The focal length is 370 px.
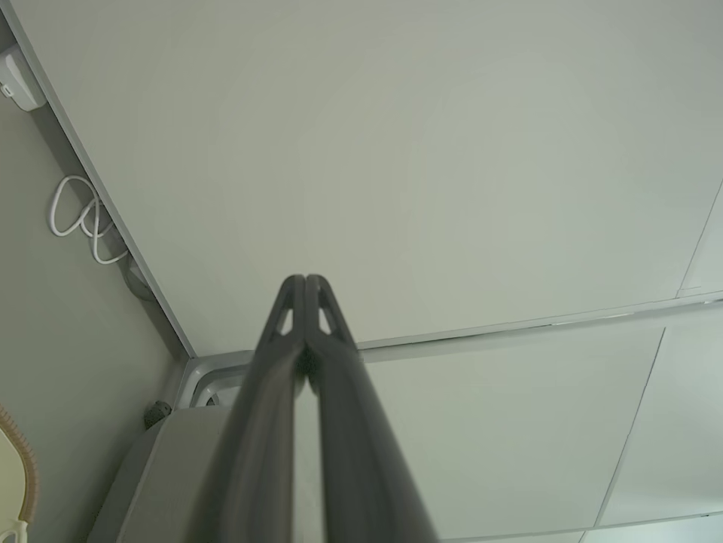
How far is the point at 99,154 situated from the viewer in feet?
1.998

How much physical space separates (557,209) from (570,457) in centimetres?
83.6

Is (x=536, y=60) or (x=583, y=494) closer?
(x=536, y=60)

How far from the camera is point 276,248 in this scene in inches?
29.32

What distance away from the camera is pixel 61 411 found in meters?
0.555

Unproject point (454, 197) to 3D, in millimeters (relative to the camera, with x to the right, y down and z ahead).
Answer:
(174, -139, 716)

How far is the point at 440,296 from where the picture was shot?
0.841 m

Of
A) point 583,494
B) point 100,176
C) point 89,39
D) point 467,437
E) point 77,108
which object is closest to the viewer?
point 89,39

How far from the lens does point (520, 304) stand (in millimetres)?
869

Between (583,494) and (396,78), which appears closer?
(396,78)

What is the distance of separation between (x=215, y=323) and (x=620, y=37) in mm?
926

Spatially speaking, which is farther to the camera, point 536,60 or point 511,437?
point 511,437

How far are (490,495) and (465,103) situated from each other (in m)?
1.232

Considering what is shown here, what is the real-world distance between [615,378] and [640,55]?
29.63 inches

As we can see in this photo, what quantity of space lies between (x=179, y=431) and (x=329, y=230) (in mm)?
496

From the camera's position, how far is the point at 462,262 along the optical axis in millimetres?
796

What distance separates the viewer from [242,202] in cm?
68.3

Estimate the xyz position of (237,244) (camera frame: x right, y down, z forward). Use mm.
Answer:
(-254, -55, 732)

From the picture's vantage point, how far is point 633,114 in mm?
656

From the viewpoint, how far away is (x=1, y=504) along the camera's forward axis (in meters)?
0.335

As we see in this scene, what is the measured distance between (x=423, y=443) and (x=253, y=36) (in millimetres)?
1101

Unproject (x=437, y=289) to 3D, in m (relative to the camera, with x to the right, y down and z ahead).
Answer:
(0.163, 0.040, 0.831)

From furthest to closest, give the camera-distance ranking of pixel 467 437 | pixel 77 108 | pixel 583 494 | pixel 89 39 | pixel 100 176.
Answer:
pixel 583 494 → pixel 467 437 → pixel 100 176 → pixel 77 108 → pixel 89 39
